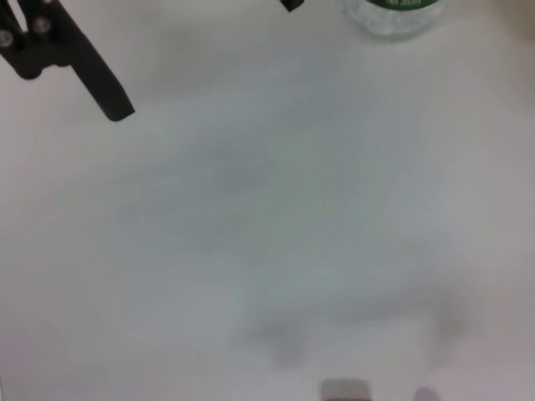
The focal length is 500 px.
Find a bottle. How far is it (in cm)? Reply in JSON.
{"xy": [385, 18], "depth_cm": 27.3}
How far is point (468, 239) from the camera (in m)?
0.253
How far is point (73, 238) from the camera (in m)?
0.256
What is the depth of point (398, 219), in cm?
25.6
